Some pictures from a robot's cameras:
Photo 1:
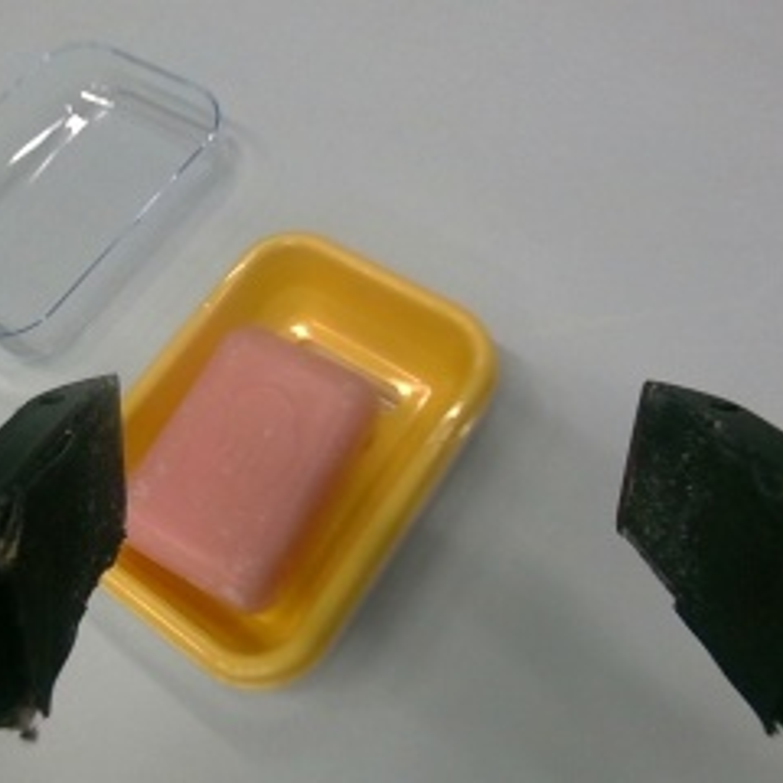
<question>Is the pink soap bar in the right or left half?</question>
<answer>Left</answer>
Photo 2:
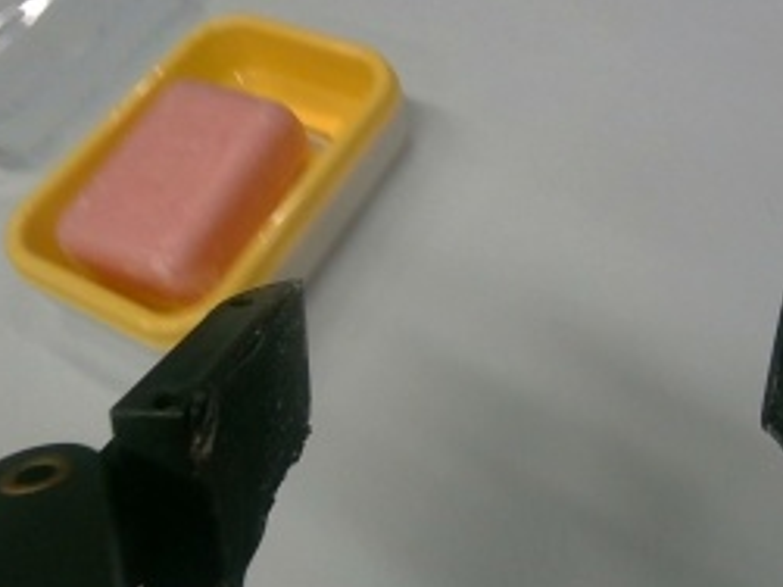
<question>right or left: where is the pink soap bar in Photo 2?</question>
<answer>Left</answer>
